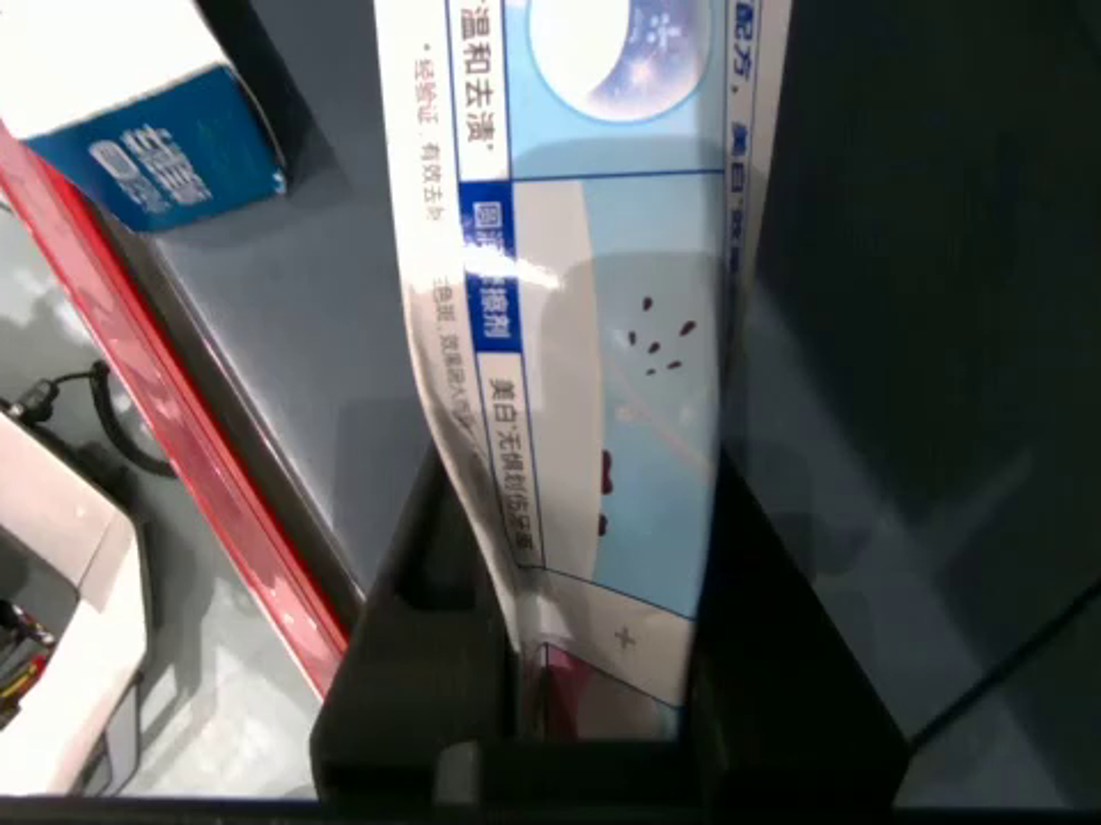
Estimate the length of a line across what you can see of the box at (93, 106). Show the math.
Actual size: about 3.8 cm
Edge pixels: (25, 141), (218, 44)
Apparent size = sqrt((218 - 25)^2 + (141 - 44)^2) = 216 px
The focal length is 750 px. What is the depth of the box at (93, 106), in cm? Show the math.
Distance = focal length * actual size / apparent size = 750 * 3.8 / 216 = 13.2 cm
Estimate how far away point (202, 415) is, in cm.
17.6
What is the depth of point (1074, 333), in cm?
23.4
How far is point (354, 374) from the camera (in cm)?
18.6
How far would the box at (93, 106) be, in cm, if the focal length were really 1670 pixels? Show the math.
Distance = focal length * actual size / apparent size = 1670 * 3.8 / 216 = 29.4 cm
